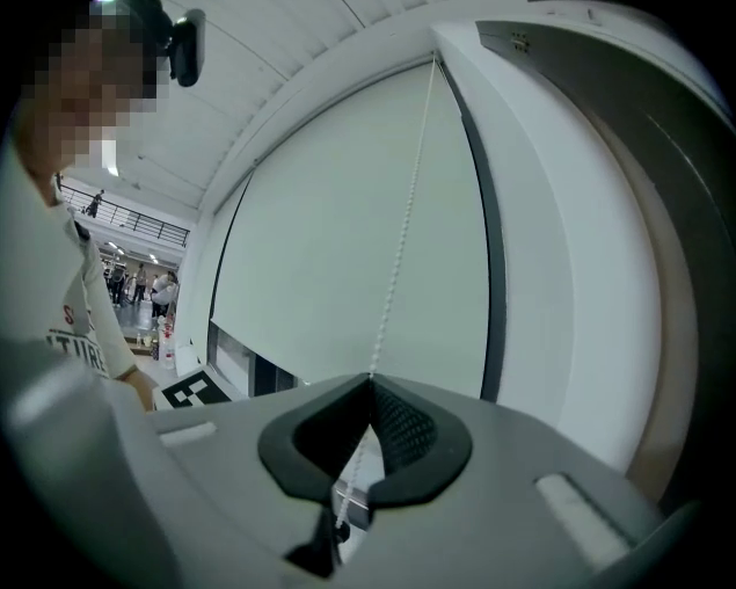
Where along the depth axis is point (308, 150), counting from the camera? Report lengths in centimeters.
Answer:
75
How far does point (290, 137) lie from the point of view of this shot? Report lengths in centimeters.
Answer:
103
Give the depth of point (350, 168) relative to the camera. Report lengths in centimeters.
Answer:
52
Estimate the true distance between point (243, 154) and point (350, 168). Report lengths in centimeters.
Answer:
172
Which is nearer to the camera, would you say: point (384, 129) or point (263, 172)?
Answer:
point (384, 129)
